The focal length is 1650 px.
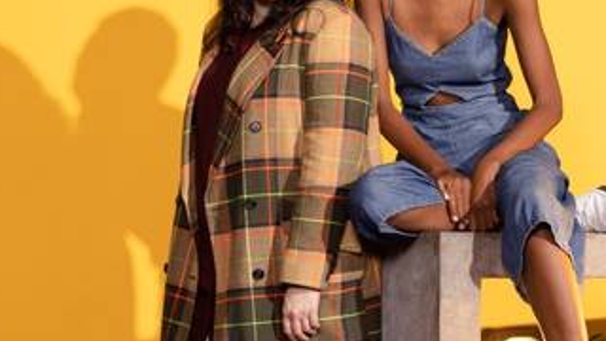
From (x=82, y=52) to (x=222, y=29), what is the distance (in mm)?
862

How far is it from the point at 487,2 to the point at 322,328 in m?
0.70

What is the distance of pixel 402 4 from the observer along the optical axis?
3151 millimetres

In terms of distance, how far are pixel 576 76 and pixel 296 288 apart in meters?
1.56

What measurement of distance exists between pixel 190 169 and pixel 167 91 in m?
0.88

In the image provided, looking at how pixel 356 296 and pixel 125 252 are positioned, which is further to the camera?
pixel 125 252

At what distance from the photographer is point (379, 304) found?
306 centimetres

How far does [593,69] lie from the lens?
417 centimetres

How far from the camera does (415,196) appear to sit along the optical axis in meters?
2.92

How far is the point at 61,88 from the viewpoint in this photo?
378 centimetres

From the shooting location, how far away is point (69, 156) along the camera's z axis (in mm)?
3774

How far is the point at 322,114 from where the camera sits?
9.38 ft

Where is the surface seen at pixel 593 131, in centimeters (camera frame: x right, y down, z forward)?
(73, -10, 416)

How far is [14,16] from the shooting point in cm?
377

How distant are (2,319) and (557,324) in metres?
1.47

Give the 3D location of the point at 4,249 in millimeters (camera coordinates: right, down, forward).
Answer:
(-672, 177, 3720)

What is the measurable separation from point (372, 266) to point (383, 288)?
0.18ft

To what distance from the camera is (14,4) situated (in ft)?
12.4

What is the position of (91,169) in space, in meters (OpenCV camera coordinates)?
(-0.48, 0.00, 3.78)

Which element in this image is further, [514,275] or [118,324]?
[118,324]
